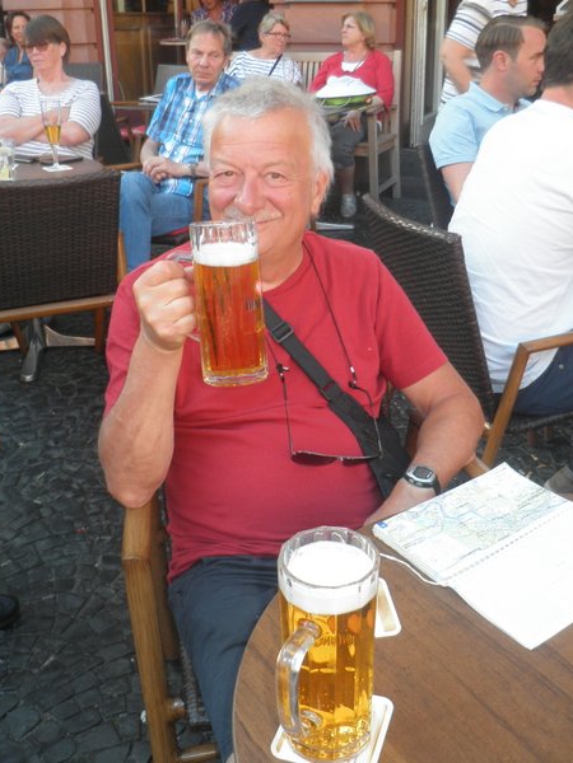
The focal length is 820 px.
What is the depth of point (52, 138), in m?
2.98
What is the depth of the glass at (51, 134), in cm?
302.0
